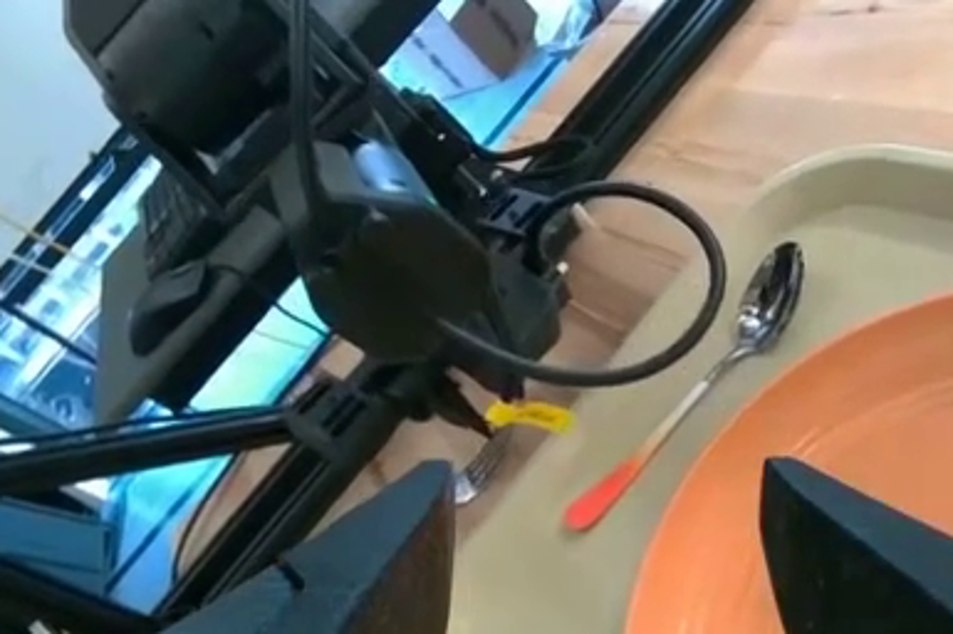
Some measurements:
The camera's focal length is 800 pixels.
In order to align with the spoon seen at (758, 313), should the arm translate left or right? right
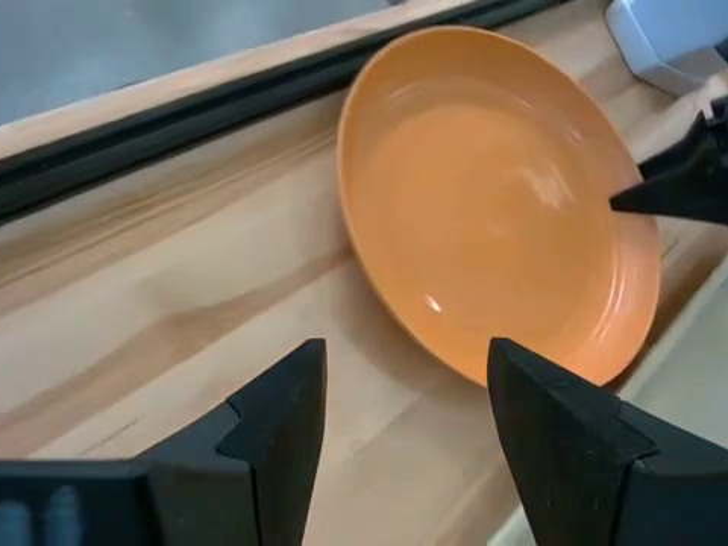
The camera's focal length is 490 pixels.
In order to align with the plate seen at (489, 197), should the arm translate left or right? right
